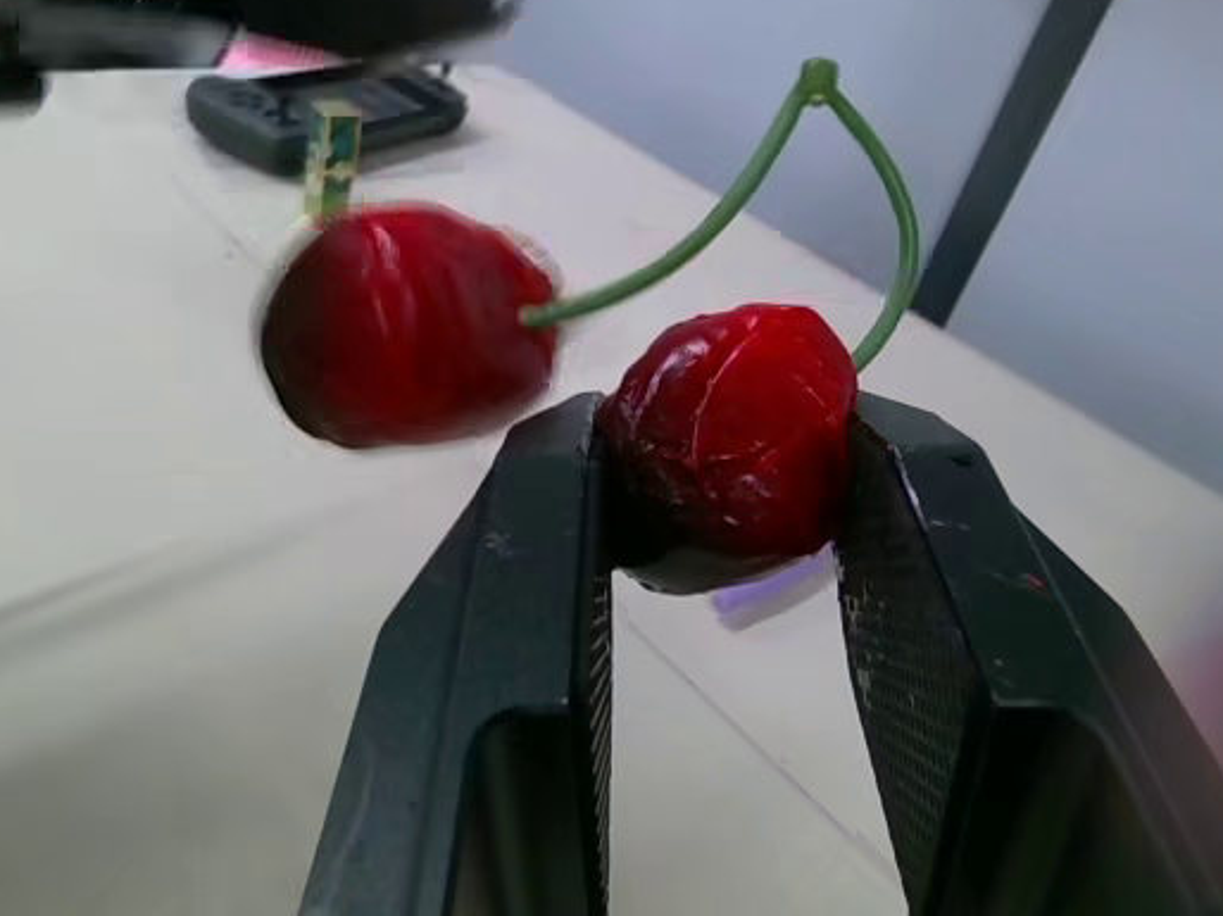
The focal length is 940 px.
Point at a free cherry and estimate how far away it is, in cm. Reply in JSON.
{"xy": [403, 329], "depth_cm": 8.9}
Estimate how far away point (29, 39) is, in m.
0.14
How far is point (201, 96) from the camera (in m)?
0.58
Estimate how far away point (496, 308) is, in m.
0.10
